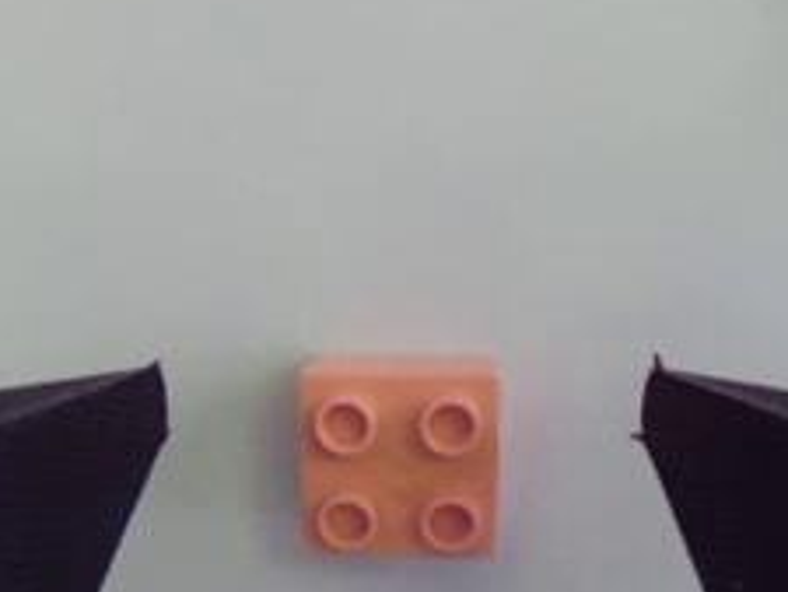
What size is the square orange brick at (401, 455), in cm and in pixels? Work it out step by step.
Physical size ≈ 3.1 cm
Endpoints: (299, 455), (499, 455)
Apparent size = 499 - 299 = 200 px
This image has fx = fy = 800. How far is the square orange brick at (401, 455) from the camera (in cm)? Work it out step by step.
Distance from the camera = focal length * physical size / apparent size = 800 * 3.1 / 200 = 12.4 cm
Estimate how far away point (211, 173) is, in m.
0.14
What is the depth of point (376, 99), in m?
0.14
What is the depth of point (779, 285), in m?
0.13
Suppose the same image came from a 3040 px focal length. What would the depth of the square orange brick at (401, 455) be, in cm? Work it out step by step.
Distance from the camera = focal length * physical size / apparent size = 3040 * 3.1 / 200 = 47.1 cm
